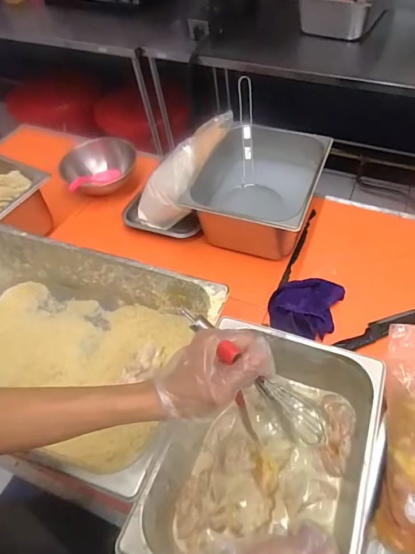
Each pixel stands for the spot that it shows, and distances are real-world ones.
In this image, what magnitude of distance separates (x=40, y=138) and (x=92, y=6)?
3.070ft

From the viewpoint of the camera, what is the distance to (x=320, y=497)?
22.71 inches

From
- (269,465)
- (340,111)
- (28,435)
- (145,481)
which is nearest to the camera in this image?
(28,435)

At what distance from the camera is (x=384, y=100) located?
52.90 inches

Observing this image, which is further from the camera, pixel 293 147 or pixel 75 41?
pixel 75 41

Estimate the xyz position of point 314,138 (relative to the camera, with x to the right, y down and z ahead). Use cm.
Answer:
(26.1, -33.2, 87.2)

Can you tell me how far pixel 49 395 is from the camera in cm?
44.9

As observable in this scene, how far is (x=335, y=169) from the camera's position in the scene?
224.7 cm

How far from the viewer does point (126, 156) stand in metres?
1.12

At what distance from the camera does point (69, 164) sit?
3.588ft

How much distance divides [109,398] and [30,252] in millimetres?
492

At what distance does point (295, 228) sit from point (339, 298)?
0.599 ft

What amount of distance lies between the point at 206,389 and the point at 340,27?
61.17 inches

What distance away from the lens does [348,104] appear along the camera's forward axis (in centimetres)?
150.0

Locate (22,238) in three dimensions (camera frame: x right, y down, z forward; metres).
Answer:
(-0.346, -0.085, 0.824)

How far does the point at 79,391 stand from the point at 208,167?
27.32 inches

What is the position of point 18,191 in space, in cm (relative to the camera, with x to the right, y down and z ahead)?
(-40.1, -19.8, 92.9)

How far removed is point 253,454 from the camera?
0.61 metres

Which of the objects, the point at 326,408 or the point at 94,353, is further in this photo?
the point at 94,353

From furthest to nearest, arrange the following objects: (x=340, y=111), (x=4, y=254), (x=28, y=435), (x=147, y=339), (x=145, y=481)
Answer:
(x=340, y=111) → (x=4, y=254) → (x=147, y=339) → (x=145, y=481) → (x=28, y=435)

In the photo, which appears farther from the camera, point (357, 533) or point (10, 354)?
point (10, 354)

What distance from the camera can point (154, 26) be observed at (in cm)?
166.1

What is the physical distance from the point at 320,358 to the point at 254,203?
47.0cm
